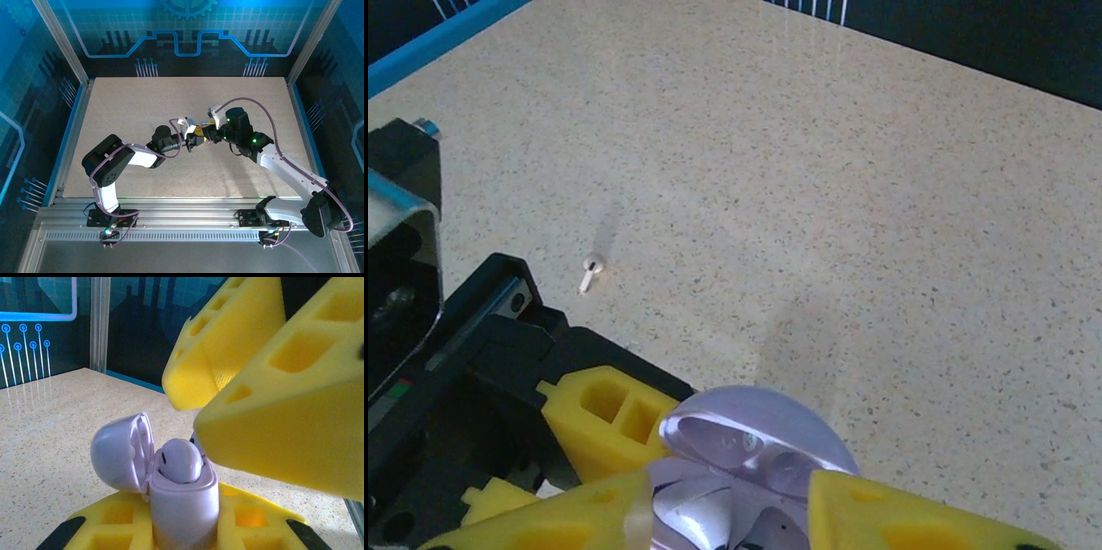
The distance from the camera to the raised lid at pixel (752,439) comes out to 106 millimeters.
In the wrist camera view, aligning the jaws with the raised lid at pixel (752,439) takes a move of 5 millimeters to the right and 1 millimeter up.
